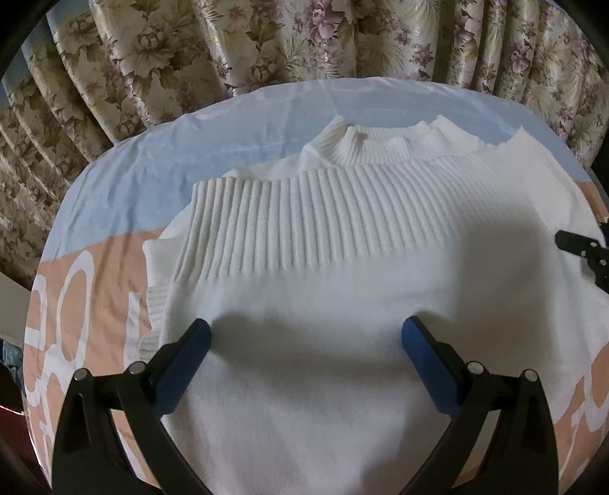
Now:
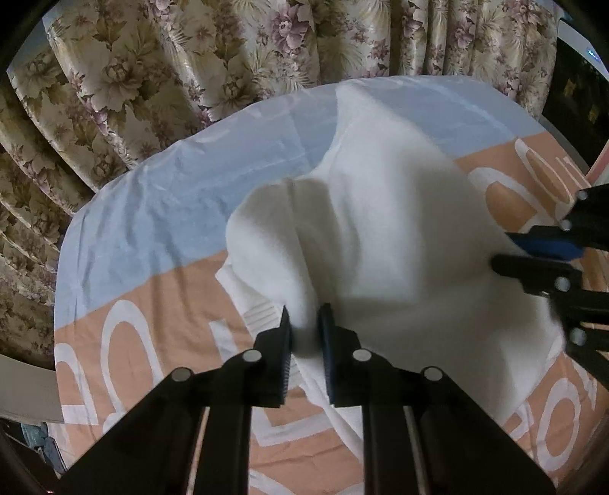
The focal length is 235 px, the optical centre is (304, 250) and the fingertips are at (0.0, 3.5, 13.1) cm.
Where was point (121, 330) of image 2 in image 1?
[78, 277]
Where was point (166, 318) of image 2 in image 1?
[105, 275]
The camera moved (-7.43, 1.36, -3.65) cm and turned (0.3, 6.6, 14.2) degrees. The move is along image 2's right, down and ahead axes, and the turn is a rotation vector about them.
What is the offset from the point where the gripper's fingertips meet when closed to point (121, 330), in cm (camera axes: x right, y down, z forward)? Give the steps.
In image 1: (78, 277)
Lens distortion: too large to triangulate
Estimated depth ≈ 17.8 cm
Right of the camera ≈ -19.0 cm
Down from the camera ≈ 8.4 cm
From the fingertips = (right, down, depth) - fingertips = (-19.0, 8.4, 17.8) - (0.0, 3.5, 13.1) = (-19.0, 4.9, 4.7) cm
Is that point where the fingertips would close? no
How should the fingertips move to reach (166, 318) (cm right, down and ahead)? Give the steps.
In image 1: (105, 275)
Lens distortion: too large to triangulate
Estimated depth ≈ 18.1 cm
Right of the camera ≈ -12.6 cm
Down from the camera ≈ 6.2 cm
From the fingertips = (right, down, depth) - fingertips = (-12.6, 6.2, 18.1) - (0.0, 3.5, 13.1) = (-12.6, 2.7, 5.0) cm
Is that point where the fingertips would close? no
